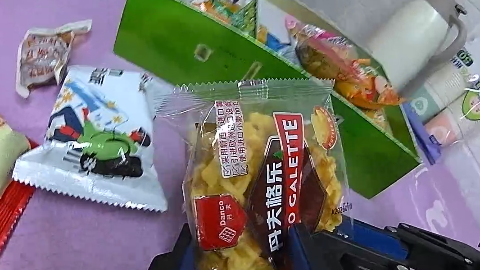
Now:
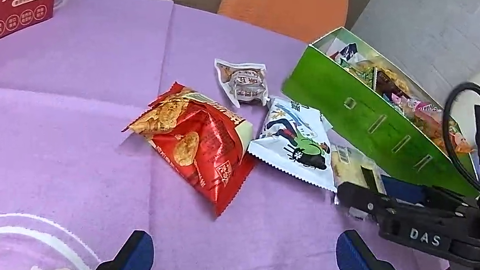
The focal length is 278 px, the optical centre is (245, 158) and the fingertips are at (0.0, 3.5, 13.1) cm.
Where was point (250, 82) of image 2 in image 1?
[38, 55]
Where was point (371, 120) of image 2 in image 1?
[239, 72]
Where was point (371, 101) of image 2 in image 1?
[236, 46]
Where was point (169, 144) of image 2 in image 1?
out of view
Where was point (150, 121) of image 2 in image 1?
out of view
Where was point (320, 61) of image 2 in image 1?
[160, 2]
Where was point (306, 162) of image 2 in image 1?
[107, 171]
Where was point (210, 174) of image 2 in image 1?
out of view
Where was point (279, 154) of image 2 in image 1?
[62, 169]
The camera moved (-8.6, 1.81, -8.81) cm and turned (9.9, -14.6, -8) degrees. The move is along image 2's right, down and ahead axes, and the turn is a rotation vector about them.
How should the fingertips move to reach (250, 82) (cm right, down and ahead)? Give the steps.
Match in image 1: (38, 55)
Lens distortion: too large to triangulate
Depth ≈ 25.4 cm
Right of the camera ≈ 0.5 cm
Down from the camera ≈ -7.1 cm
From the fingertips = (right, down, depth) - fingertips = (0.5, -7.1, 25.4) - (0.0, 3.5, 13.1) = (0.5, -10.6, 12.3) cm
Between the fingers? no
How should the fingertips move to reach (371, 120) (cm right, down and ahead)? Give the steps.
Match in image 1: (239, 72)
Lens distortion: too large to triangulate
Depth ≈ 28.2 cm
Right of the camera ≈ 13.9 cm
Down from the camera ≈ -4.2 cm
From the fingertips = (right, down, depth) - fingertips = (13.9, -4.2, 28.2) - (0.0, 3.5, 13.1) = (13.9, -7.7, 15.1) cm
Between the fingers? no
